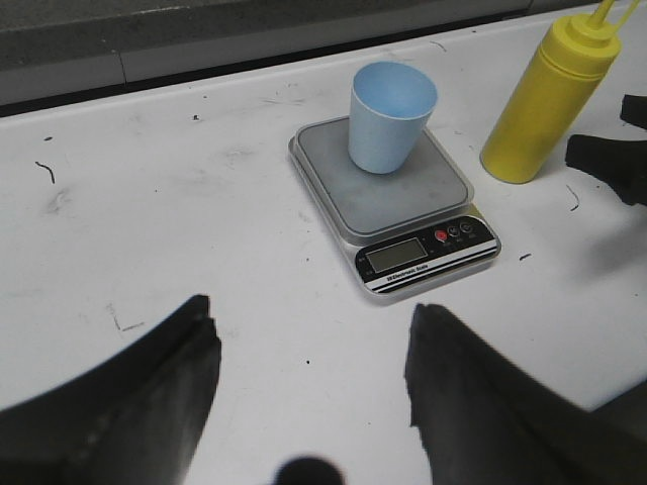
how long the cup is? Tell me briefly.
Looks like 9.9 centimetres.
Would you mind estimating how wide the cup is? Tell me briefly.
Around 6.7 centimetres, I'd say.
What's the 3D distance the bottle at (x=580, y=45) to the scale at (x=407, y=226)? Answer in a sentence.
It's about 21.0 centimetres.
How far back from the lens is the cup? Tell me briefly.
Looks like 45.8 centimetres.
